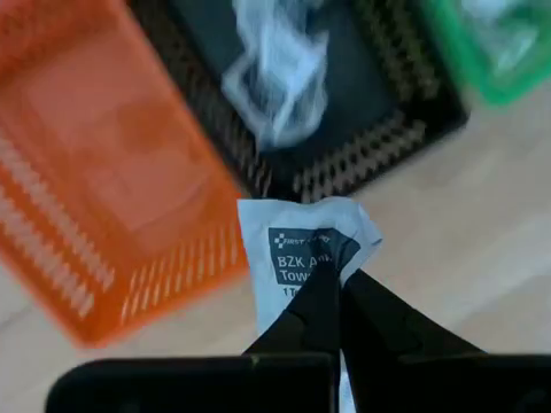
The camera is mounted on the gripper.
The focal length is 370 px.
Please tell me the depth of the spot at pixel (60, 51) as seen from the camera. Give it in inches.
Around 7.8 inches.
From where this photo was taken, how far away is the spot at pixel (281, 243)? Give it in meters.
Its depth is about 0.109 meters.
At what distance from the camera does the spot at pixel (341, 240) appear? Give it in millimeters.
It's roughly 105 millimeters from the lens.
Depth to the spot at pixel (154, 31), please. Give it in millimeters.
About 167 millimeters.
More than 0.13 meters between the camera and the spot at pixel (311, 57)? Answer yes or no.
yes
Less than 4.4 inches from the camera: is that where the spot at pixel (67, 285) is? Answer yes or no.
no
